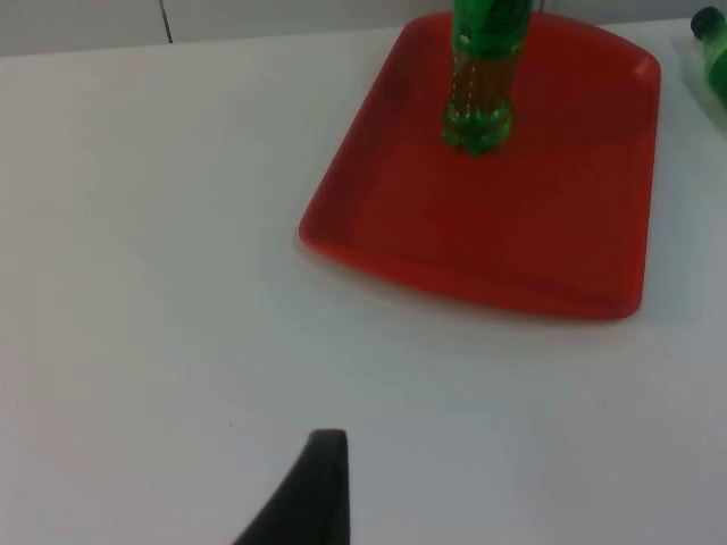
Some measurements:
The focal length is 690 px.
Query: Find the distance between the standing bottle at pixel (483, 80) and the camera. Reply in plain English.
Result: Judging by eye, the standing bottle at pixel (483, 80) is 0.553 m from the camera.
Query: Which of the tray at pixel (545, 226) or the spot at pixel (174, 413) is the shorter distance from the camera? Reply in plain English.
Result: Measured from the camera, the closer of the tray at pixel (545, 226) and the spot at pixel (174, 413) is the spot at pixel (174, 413).
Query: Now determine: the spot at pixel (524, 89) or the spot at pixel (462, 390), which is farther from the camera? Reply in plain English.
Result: Comparing the spot at pixel (524, 89) with the spot at pixel (462, 390), the object at greater depth is the spot at pixel (524, 89).
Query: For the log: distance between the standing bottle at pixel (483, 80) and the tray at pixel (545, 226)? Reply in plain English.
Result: Going straight from the standing bottle at pixel (483, 80) to the tray at pixel (545, 226) covers 0.126 m.
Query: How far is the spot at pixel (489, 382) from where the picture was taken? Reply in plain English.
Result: The distance between the lens and the spot at pixel (489, 382) is 0.464 m.
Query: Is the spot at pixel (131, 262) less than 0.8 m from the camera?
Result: yes
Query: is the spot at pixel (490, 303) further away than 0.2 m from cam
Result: yes
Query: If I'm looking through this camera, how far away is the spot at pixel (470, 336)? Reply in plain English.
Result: The distance from the camera to the spot at pixel (470, 336) is 0.487 m.
